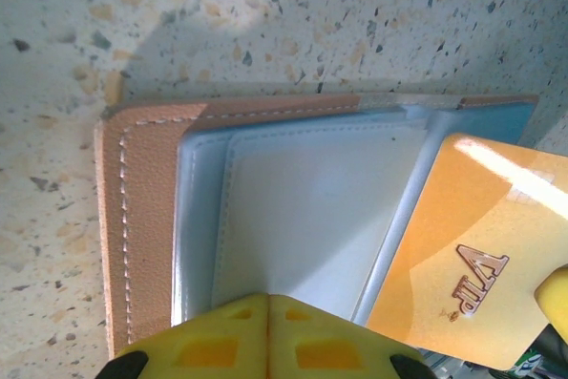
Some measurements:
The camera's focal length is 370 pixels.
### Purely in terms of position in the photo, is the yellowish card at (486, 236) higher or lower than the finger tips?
In the photo, the yellowish card at (486, 236) appears higher than the finger tips.

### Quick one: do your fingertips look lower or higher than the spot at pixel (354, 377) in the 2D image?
In the 2D image, the fingertips appear higher than the spot at pixel (354, 377).

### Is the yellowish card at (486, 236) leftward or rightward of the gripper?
That's right.

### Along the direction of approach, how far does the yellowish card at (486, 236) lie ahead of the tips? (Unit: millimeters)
Roughly 26 mm.

